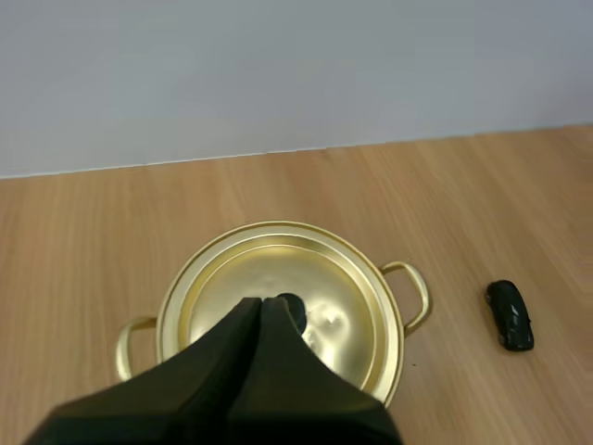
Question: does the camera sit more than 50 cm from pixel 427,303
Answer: No.

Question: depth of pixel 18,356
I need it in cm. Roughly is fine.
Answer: 28

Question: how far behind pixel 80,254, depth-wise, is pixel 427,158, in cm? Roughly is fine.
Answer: 14

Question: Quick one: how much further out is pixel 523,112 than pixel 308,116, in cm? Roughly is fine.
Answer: 10

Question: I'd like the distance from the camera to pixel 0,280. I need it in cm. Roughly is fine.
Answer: 32

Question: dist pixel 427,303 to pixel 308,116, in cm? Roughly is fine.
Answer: 25

